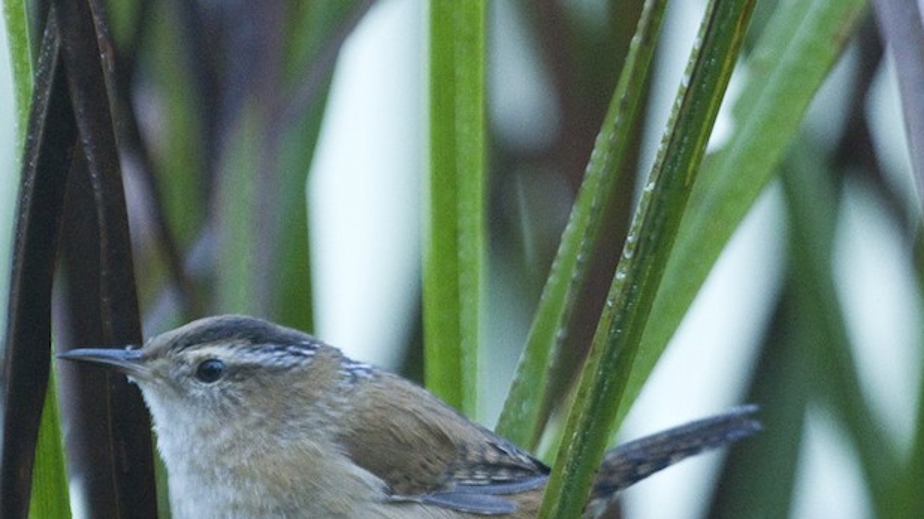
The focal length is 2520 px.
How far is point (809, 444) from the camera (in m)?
0.412
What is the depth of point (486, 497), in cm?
41.9
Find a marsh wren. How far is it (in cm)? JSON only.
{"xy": [347, 495], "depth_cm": 40.7}
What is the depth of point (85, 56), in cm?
29.6
